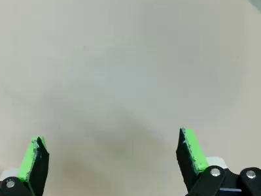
Input: For this image, determine the depth of point 76,165.
A) 23 cm
B) 39 cm
Output: A
Input: what is distance of point 98,8 to the camera
A) 9 cm
B) 15 cm
C) 25 cm
Output: C
Input: Could you estimate how far point 142,147 is from the camera?
A) 25 cm
B) 53 cm
Output: A
Input: Depth to point 102,77, please.
A) 24 cm
B) 42 cm
C) 74 cm
D) 128 cm
Output: A
